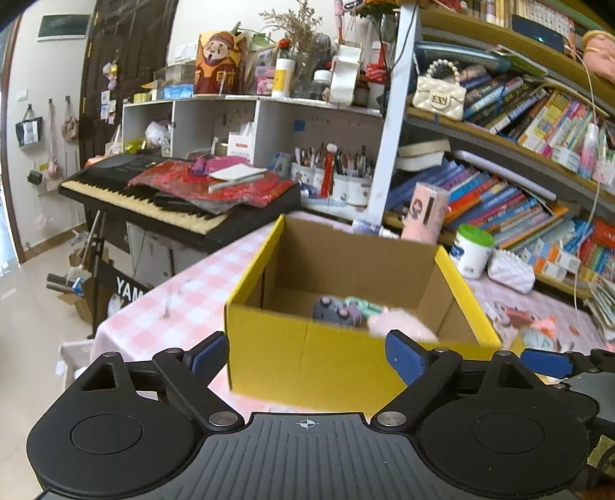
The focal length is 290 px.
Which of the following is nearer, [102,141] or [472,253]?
[472,253]

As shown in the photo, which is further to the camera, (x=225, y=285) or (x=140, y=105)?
(x=140, y=105)

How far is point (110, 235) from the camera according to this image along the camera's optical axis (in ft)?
5.935

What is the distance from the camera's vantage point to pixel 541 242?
58.7 centimetres

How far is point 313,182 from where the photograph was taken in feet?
3.008

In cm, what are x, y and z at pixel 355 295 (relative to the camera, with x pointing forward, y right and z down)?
(44.1, 7.1, 4.6)

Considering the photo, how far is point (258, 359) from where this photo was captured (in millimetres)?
234

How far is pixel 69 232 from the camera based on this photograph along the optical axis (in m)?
1.806

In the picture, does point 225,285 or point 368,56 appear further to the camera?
point 368,56

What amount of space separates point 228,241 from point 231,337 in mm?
366

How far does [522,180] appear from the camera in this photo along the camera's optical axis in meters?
0.568

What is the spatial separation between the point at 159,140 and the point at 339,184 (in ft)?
2.637

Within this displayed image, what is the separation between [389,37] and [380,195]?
0.495 m

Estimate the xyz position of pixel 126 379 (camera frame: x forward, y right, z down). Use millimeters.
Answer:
(69, -55, 34)

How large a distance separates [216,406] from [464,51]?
0.776 m

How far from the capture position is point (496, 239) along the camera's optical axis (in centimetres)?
67.3

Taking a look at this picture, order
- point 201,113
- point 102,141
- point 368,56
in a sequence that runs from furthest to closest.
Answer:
point 102,141, point 201,113, point 368,56

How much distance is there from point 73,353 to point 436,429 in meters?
1.326

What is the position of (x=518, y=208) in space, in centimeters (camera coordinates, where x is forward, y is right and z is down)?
(61.2, 56.0, -15.3)

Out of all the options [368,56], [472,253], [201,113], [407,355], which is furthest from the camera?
[201,113]

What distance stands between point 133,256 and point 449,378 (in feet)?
5.057

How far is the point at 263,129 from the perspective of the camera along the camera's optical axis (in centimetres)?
83.3

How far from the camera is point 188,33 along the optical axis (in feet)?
3.146
